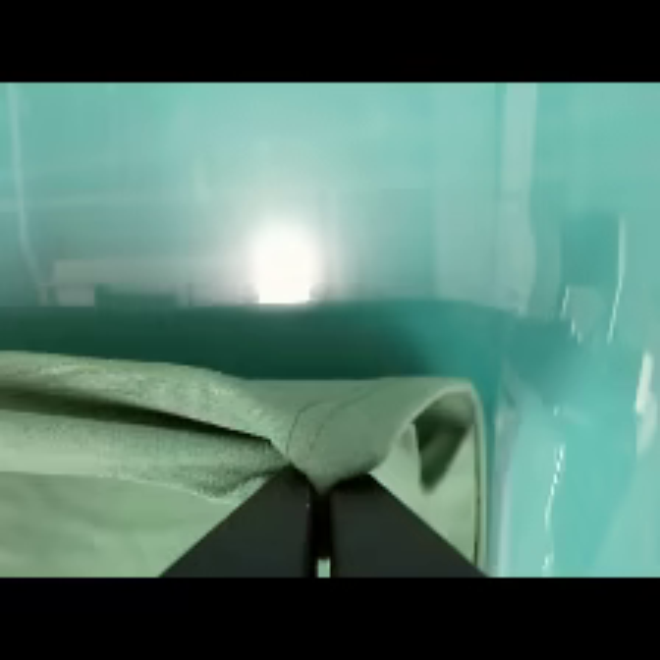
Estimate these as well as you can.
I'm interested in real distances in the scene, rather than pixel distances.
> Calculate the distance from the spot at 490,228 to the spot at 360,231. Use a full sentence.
The spot at 490,228 and the spot at 360,231 are 4.5 cm apart.
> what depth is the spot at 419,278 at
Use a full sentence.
The camera is separated from the spot at 419,278 by 24.3 cm.
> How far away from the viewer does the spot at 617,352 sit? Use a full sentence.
The spot at 617,352 has a depth from the camera of 23.6 cm.
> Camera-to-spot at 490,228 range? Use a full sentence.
The range from the camera to the spot at 490,228 is 23.5 cm.
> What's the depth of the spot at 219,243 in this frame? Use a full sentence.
In camera coordinates, the spot at 219,243 has a depth of 25.1 cm.
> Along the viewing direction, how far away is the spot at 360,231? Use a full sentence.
The distance from the camera to the spot at 360,231 comes out to 24.2 cm.
